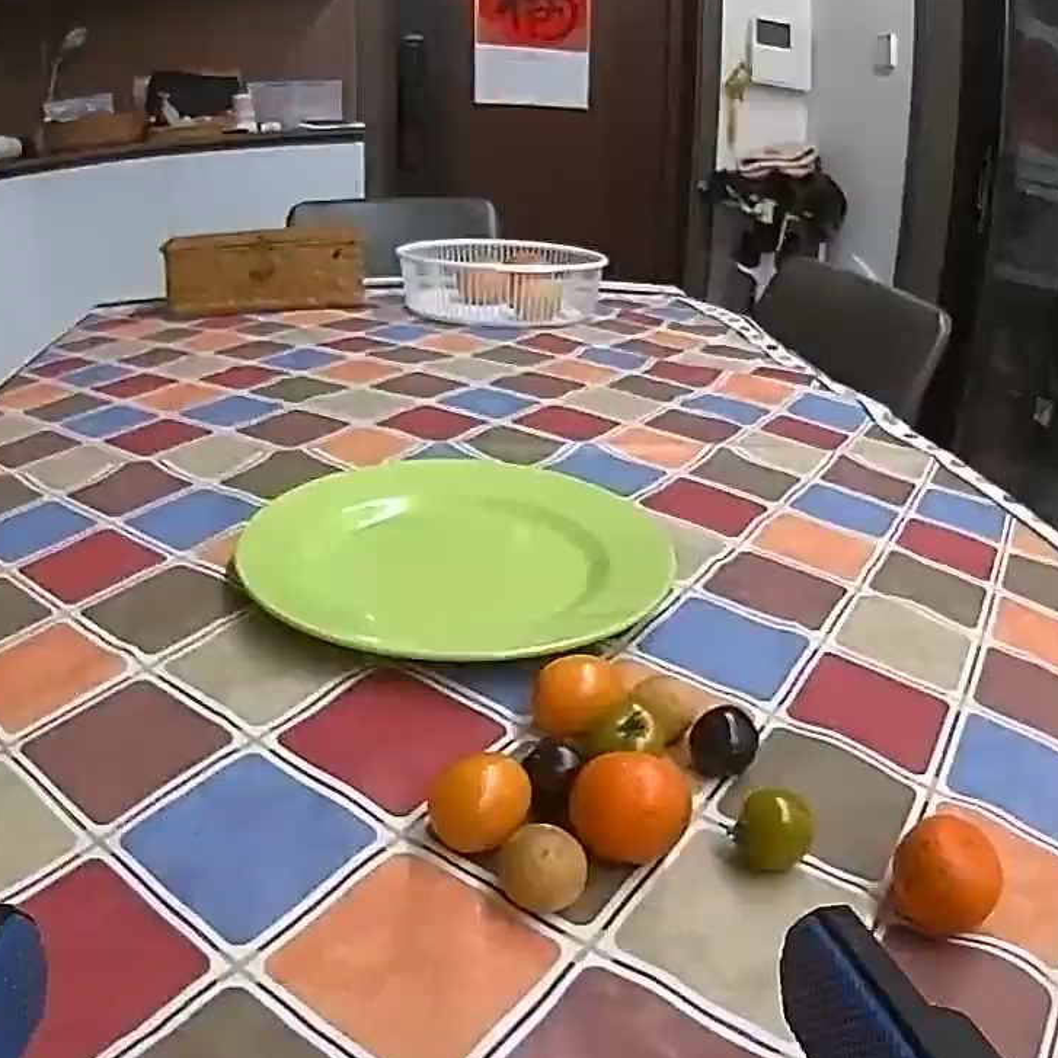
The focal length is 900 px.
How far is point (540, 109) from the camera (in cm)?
220.9
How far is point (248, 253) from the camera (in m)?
1.030
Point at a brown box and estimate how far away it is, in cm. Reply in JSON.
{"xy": [281, 269], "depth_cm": 104.6}
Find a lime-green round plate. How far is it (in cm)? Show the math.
Location: (460, 558)
Endpoints: (236, 560), (673, 560)
Apparent span = 673 - 236 = 437 px
Physical span ≈ 21.8 cm
Distance from the camera = focal length * physical span / apparent span = 900 * 21.8 / 437 = 44.9 cm
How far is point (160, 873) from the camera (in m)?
0.286
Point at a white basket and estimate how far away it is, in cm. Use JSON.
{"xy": [460, 283], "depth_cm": 95.1}
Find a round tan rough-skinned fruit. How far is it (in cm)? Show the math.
Location: (540, 866)
Endpoints: (511, 837), (574, 900)
Apparent span = sqrt((574 - 511)^2 + (900 - 837)^2) = 89 px
Physical span ≈ 2.8 cm
Distance from the camera = focal length * physical span / apparent span = 900 * 2.8 / 89 = 28.3 cm
